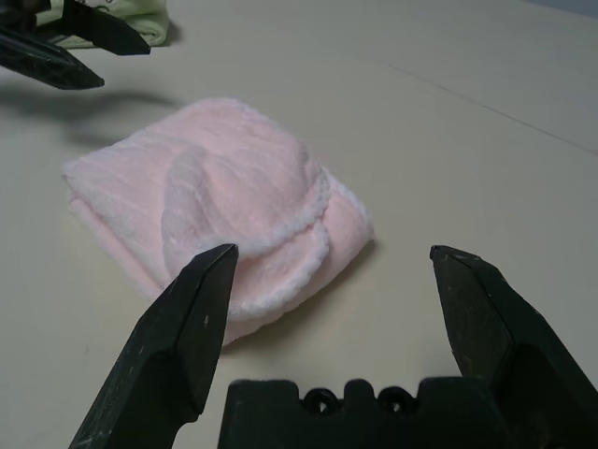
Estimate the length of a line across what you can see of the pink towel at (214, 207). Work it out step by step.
Real span ≈ 12.6 cm
Opposite edges: (133, 279), (294, 138)
Span in the image = √((294 - 133)² + (279 - 138)²) = 214 px
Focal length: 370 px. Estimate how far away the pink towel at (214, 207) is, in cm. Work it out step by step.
Distance = focal length × real span / span in the image = 370 × 12.6 / 214 = 21.8 cm
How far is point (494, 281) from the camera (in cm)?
9.3
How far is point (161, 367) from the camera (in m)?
0.077
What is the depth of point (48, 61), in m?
0.240
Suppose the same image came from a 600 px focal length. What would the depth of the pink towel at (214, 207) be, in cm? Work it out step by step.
Distance = focal length × real span / span in the image = 600 × 12.6 / 214 = 35.3 cm
